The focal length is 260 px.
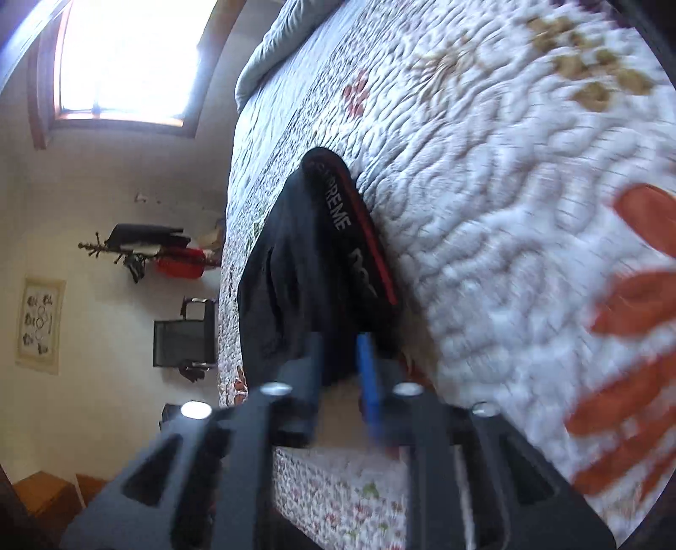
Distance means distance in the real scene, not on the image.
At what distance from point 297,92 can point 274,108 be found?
202 millimetres

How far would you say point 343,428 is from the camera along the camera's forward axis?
19.9cm

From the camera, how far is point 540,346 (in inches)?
3.29

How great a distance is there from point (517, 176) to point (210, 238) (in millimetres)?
2721

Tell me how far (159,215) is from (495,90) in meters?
2.924

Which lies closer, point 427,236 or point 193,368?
point 427,236

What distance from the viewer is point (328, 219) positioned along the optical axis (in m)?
0.156

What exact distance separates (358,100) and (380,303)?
233 millimetres

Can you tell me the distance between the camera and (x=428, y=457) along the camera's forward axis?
4.8cm

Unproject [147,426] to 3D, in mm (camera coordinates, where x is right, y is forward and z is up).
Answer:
(-1759, 1578, -1358)

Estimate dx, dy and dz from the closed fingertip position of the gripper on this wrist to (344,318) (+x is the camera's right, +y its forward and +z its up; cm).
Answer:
(0.1, 0.7, 1.5)

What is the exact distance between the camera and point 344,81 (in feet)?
0.936

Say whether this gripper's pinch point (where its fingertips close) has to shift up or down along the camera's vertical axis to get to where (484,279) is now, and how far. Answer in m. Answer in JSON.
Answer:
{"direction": "up", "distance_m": 0.036}

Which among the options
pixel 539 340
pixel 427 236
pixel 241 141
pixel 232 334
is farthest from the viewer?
pixel 241 141

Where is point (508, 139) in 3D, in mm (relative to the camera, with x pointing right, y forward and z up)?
(86, 97, 70)

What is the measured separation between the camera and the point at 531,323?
8.9 centimetres

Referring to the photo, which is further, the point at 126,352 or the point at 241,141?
the point at 126,352

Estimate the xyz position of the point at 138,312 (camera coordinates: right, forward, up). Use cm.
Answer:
(-185.0, 183.9, -32.5)

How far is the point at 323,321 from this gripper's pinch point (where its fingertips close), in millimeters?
18

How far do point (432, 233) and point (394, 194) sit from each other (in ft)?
0.153

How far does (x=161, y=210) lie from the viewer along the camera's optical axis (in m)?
2.197

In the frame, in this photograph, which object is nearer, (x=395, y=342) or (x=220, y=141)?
(x=395, y=342)

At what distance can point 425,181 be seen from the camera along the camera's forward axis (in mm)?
148

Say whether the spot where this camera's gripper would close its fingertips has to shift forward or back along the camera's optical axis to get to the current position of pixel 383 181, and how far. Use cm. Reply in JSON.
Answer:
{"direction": "forward", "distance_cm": 5.5}

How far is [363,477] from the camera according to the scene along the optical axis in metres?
0.170

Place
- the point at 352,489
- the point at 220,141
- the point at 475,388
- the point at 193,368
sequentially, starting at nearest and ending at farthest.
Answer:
the point at 475,388
the point at 352,489
the point at 193,368
the point at 220,141

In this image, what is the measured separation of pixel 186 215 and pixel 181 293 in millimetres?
865
